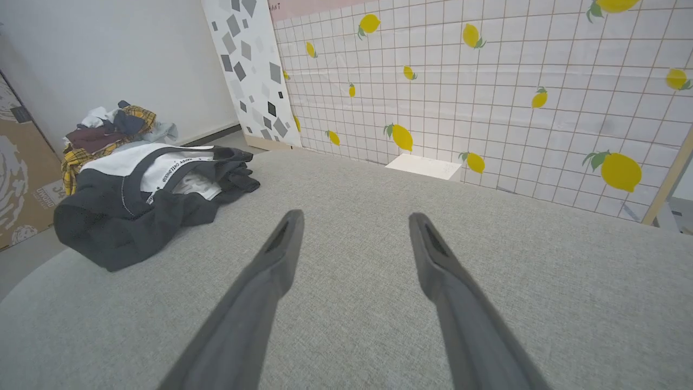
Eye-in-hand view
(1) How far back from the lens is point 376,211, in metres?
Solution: 0.312m.
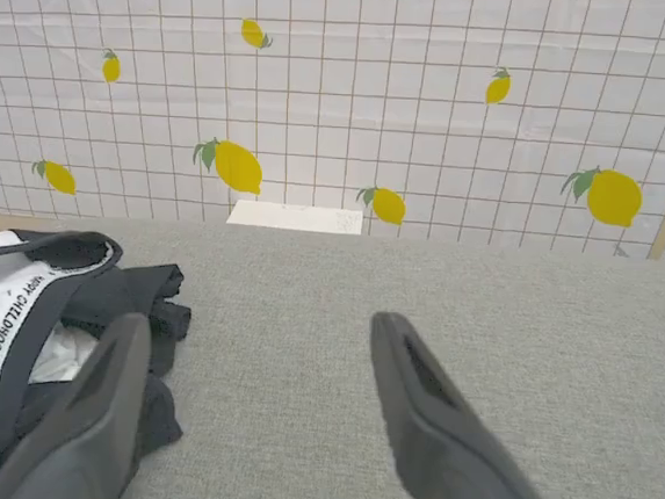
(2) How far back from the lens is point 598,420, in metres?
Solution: 0.297m.
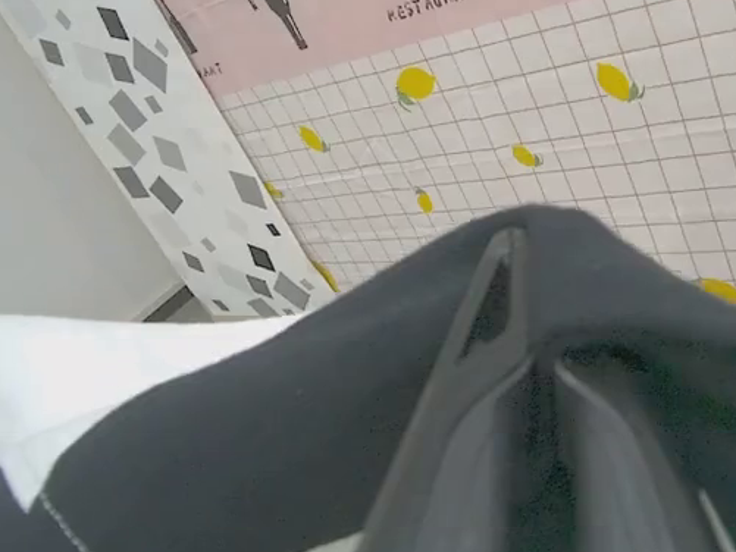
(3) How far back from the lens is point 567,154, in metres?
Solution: 0.966m.
